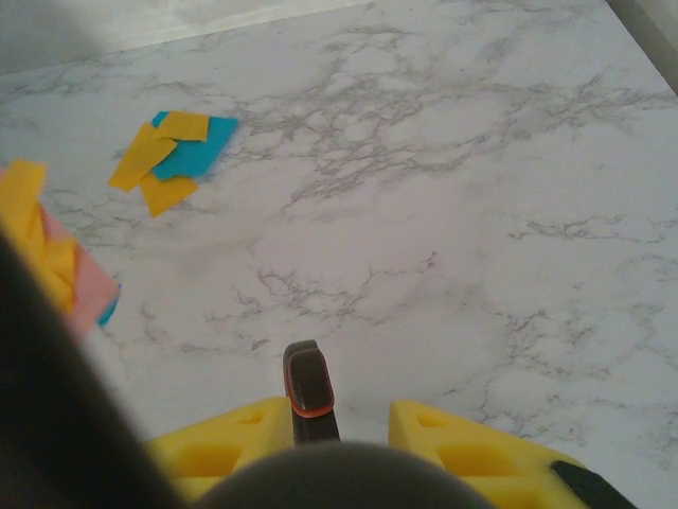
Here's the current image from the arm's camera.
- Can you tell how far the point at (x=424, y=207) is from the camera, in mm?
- approximately 364 mm
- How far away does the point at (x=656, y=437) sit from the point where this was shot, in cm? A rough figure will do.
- approximately 27 cm
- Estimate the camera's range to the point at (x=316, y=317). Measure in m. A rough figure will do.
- approximately 0.33 m
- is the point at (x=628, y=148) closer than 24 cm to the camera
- no
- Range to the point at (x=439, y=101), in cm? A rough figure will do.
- approximately 42 cm
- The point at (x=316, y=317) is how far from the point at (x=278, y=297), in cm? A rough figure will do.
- approximately 4 cm
